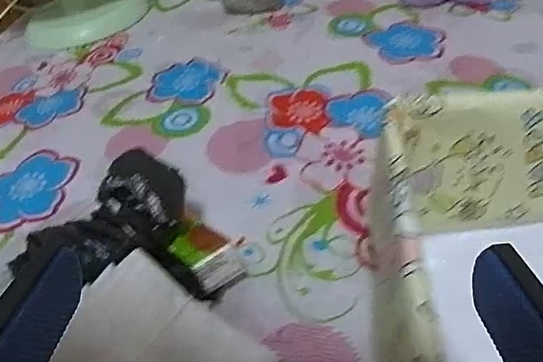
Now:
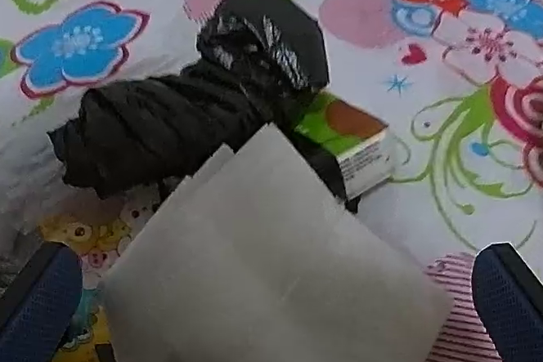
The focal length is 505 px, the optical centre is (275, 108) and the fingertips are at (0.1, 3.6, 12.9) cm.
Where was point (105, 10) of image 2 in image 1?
[47, 157]
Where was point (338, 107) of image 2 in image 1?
[199, 230]
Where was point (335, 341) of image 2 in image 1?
out of view
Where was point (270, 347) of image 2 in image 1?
out of view
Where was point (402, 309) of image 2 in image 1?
out of view
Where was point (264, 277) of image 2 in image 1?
[132, 341]
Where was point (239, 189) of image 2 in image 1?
[116, 289]
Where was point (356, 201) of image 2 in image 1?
[216, 292]
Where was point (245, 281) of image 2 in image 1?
[119, 343]
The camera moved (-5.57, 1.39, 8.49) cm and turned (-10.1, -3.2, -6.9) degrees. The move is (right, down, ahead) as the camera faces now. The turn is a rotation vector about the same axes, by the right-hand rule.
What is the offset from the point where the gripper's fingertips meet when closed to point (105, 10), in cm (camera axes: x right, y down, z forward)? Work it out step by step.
Match in image 1: (47, 157)
Lens distortion: too large to triangulate
Depth ≈ 31.1 cm
Right of the camera ≈ -11.1 cm
Down from the camera ≈ -6.4 cm
From the fingertips = (right, down, depth) − fingertips = (-11.1, -6.4, 31.1) − (0.1, 3.6, 12.9) = (-11.2, -10.0, 18.2) cm
Between the fingers? no
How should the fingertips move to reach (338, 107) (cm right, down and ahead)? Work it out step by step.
Match in image 1: (199, 230)
Lens distortion: small
With the camera's turn undone = (199, 230) rotated by (10.1, 3.2, 6.9) degrees = (221, 130)
Parallax in x = 221 − 338 = -117 px
Pixels from centre = 221 − 275 = -54 px
Depth = (focal length × move right − pixels from centre × move ahead) ÷ parallax = (505 × (-5.57) − (-54) × 8.49) ÷ (-117) = (-2812.85 − (-458.46)) ÷ (-117) = -2354.39 ÷ (-117) = 20.1 cm
Right of the camera = (x − centre x) × depth ÷ focal length = (338 − 275) × 20.1 ÷ 505 = 2.5 cm
Down from the camera = (y − centre y) × depth ÷ focal length = (107 − 108) × 20.1 ÷ 505 = 0.0 cm
From the fingertips = (right, down, depth) − fingertips = (2.5, 0.0, 20.1) − (0.1, 3.6, 12.9) = (2.4, -3.6, 7.2) cm
Between the fingers? no
